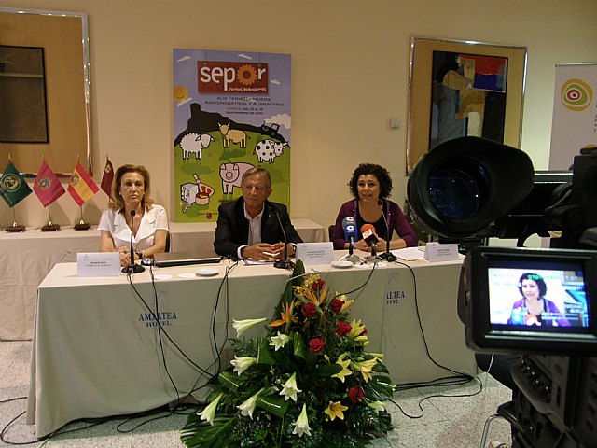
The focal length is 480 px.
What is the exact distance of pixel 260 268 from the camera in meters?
2.31

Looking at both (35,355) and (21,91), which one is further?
(21,91)

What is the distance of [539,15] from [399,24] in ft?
4.55

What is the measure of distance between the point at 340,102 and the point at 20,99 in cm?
235

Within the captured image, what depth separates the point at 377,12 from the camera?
12.9 feet

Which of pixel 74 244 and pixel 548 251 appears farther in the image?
pixel 74 244

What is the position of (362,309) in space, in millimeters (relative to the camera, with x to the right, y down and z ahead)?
(306, 409, 2318)

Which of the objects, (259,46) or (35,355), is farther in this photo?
(259,46)

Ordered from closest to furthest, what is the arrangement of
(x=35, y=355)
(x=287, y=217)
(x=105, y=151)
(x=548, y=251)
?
1. (x=548, y=251)
2. (x=35, y=355)
3. (x=287, y=217)
4. (x=105, y=151)

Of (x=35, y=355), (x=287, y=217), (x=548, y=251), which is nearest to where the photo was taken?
(x=548, y=251)

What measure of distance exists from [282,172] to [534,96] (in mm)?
2466

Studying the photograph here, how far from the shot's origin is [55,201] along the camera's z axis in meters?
3.48

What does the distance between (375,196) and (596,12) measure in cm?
319

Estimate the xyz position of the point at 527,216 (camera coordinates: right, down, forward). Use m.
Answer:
(0.49, -0.02, 1.04)

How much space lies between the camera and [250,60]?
3.67 m

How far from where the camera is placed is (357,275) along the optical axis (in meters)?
2.30

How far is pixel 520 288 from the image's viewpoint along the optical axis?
2.78ft

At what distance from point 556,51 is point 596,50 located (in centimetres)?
45

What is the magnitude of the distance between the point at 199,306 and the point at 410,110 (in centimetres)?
275

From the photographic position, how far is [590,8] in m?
4.45

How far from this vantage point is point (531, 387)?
96cm

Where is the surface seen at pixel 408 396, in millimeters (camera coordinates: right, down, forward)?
(538, 845, 2377)

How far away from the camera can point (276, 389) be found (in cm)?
186
